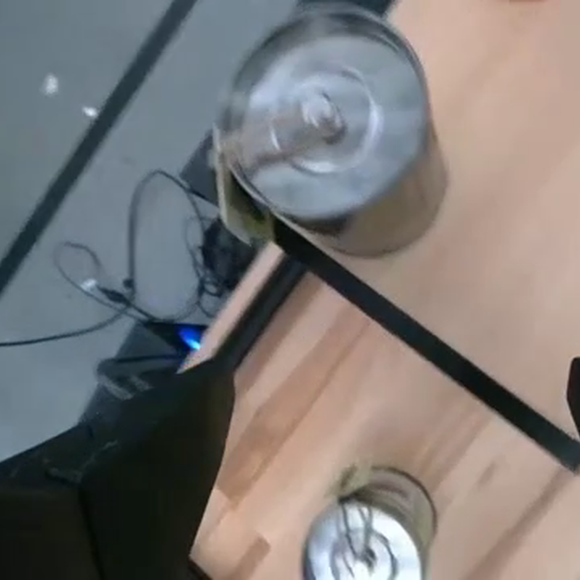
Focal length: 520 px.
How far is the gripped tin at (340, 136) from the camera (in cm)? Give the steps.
Actual span: about 7.3 cm
Edges: (289, 219), (402, 39)
Span in pixels = sqrt((402 - 289)^2 + (219 - 39)^2) = 213 px
Distance from the camera = focal length * actual span / span in pixels = 520 * 7.3 / 213 = 17.8 cm
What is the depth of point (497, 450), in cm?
38.0
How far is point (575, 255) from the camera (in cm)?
24.1
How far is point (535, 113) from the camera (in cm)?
25.1
